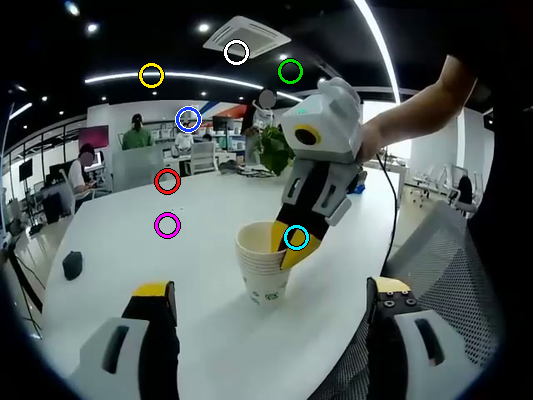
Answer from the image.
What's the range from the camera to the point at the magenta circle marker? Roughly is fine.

Roughly 0.4 meters

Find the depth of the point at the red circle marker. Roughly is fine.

Roughly 1.0 meters

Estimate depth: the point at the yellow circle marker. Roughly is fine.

Roughly 2.3 meters

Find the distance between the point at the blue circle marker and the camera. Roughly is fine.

Roughly 4.6 meters

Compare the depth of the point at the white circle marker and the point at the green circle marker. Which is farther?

The point at the green circle marker

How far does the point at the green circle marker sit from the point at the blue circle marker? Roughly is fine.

Roughly 3.3 meters

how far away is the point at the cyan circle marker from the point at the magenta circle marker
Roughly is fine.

Roughly 0.4 meters

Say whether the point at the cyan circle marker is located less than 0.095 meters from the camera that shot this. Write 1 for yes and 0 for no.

0

